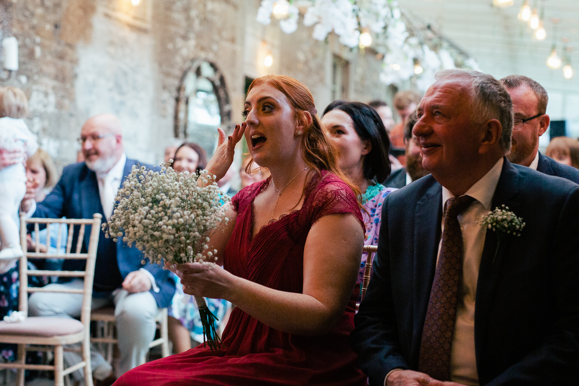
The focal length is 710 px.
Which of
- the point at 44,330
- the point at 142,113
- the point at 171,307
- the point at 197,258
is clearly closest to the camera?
the point at 197,258

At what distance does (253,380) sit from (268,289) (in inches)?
11.5

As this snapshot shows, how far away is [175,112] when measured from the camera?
8.79m

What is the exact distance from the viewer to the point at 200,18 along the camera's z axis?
9.27 meters

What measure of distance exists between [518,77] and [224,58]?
7.10m

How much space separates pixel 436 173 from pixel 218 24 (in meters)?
7.97

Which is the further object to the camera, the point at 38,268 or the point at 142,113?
the point at 142,113

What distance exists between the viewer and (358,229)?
7.69 feet

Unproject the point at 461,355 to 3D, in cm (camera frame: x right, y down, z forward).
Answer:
(51, 48, 214)

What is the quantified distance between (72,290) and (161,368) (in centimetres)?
211

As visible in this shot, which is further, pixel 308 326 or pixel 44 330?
pixel 44 330

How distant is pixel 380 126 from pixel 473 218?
1.41 m

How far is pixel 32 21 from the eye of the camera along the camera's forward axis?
6344mm

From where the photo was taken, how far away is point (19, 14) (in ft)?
20.2

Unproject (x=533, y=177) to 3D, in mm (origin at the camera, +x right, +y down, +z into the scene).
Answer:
(743, -47, 2201)

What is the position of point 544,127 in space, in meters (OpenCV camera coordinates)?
(1.14, -0.29, 3.22)

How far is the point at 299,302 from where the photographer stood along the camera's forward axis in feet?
7.12

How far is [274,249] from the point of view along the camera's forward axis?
2388 mm

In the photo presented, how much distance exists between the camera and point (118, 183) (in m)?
4.77

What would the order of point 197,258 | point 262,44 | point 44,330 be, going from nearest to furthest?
point 197,258, point 44,330, point 262,44

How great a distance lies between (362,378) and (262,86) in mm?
1059

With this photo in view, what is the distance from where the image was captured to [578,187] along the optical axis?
211 cm

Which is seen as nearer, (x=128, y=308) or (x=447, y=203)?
(x=447, y=203)
